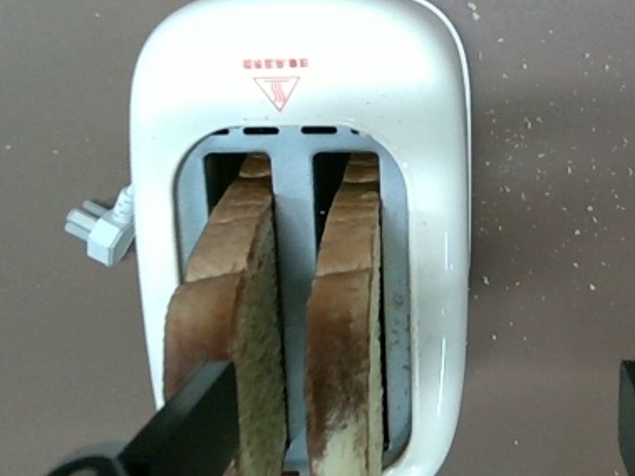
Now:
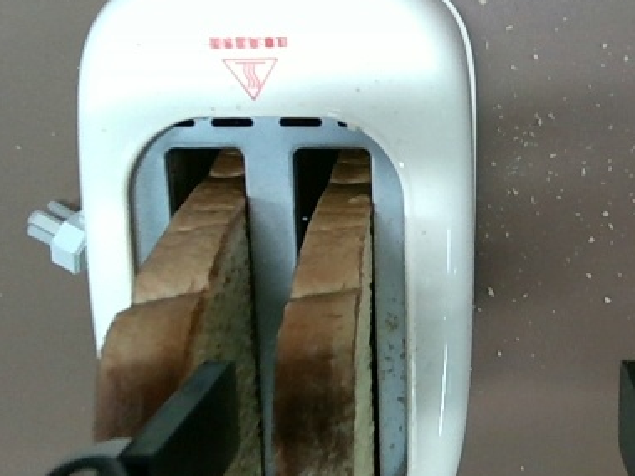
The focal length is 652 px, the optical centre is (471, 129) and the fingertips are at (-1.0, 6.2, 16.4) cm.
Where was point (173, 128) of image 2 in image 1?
[210, 136]
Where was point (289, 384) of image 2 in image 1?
[317, 341]
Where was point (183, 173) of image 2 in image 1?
[216, 174]
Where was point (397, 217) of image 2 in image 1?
[402, 210]
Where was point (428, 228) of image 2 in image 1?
[428, 220]
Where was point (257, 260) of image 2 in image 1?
[282, 248]
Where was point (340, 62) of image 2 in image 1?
[353, 79]
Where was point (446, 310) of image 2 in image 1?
[444, 290]
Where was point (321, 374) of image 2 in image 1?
[343, 334]
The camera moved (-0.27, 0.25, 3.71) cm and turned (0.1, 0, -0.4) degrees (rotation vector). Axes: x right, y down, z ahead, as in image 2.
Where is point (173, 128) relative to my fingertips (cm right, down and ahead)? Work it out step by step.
Match in image 1: (210, 136)
Lens distortion: small
Without the rotation = (210, 136) rotated by (-0.1, 0, 0.4) degrees = (210, 135)
Disparity in x = 210 - 173 = 37 px
Pixels from centre = 210 - 471 = -261 px
Depth = (focal length * move right - pixels from centre * move ahead) / disparity = (652 * (-0.27) - (-261) * 3.71) / 37 = (-176.04 - (-968.31)) / 37 = 792.27 / 37 = 21.4 cm
Right of the camera = (x - centre x) * depth / focal length = (173 - 471) * 21.4 / 652 = -9.8 cm
Down from the camera = (y - centre y) * depth / focal length = (128 - 129) * 21.4 / 652 = 0.0 cm
Offset = (right, down, depth) - fingertips = (-9.8, 0.0, 21.4) - (-1.0, 6.2, 16.4) = (-8.8, -6.2, 5.0) cm
Is that point where the fingertips would close? no
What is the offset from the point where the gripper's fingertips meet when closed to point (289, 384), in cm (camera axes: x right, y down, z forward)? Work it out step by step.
Match in image 1: (317, 341)
Lens distortion: small
Without the rotation = (317, 341) rotated by (-0.1, 0, 0.4) degrees = (315, 341)
Disparity in y = 341 - 384 = -43 px
Pixels from centre = 341 - 129 = 212 px
Depth = (focal length * move down - pixels from centre * move ahead) / disparity = (652 * 0.25 - 212 * 3.71) / (-43) = (163 - 786.52) / (-43) = -623.52 / (-43) = 14.5 cm
Right of the camera = (x - centre x) * depth / focal length = (289 - 471) * 14.5 / 652 = -4.0 cm
Down from the camera = (y - centre y) * depth / focal length = (384 - 129) * 14.5 / 652 = 5.7 cm
Offset = (right, down, depth) - fingertips = (-4.0, 5.7, 14.5) - (-1.0, 6.2, 16.4) = (-3.0, -0.5, -1.9) cm
Is that point where the fingertips would close? maybe
